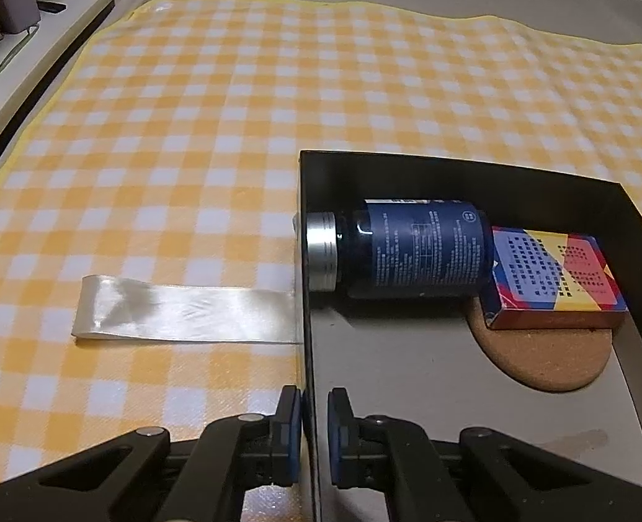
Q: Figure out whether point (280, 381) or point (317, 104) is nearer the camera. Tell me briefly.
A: Point (280, 381), by the look of it.
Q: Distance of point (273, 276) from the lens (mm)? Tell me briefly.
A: 255 mm from the camera.
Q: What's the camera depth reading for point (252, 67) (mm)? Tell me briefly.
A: Approximately 405 mm.
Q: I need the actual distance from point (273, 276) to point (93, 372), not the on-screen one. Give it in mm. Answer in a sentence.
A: It's about 110 mm.
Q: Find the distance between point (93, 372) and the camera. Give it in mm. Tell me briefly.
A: 207 mm, roughly.
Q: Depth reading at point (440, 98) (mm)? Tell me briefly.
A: Looks like 401 mm.
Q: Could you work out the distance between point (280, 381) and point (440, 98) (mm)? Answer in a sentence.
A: It comes to 308 mm.
